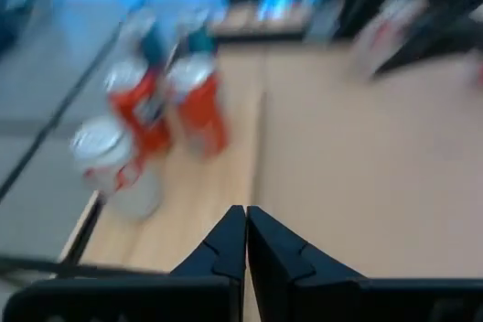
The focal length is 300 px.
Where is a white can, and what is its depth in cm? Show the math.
Location: (115, 169)
Edge pixels: (91, 185), (139, 153)
Apparent span = √((139 - 91)² + (185 - 153)²) = 58 px
Real span ≈ 5.9 cm
Distance = focal length · real span / apparent span = 300 · 5.9 / 58 = 30.5 cm
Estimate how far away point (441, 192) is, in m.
0.369
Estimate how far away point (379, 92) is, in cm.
48.4
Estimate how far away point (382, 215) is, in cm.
36.7
